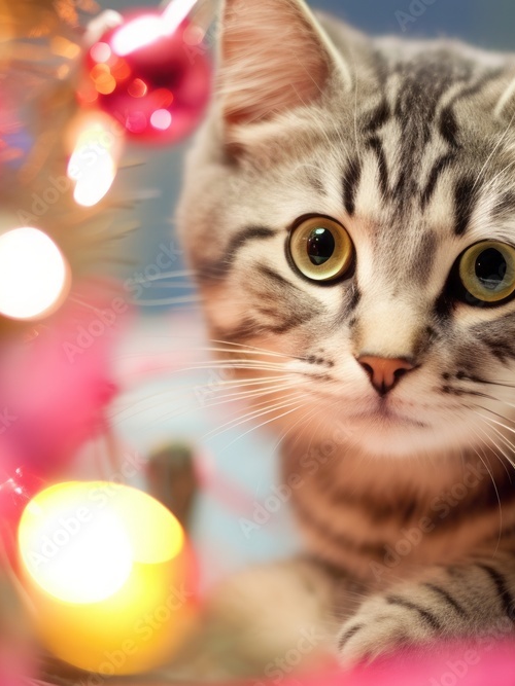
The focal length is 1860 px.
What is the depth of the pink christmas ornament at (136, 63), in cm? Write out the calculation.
Endpoints: (170, 0), (170, 142)
Real span ≈ 3.5 cm
Span in the image = 142 - 0 = 142 px
Depth = focal length × real span / span in the image = 1860 × 3.5 / 142 = 45.8 cm
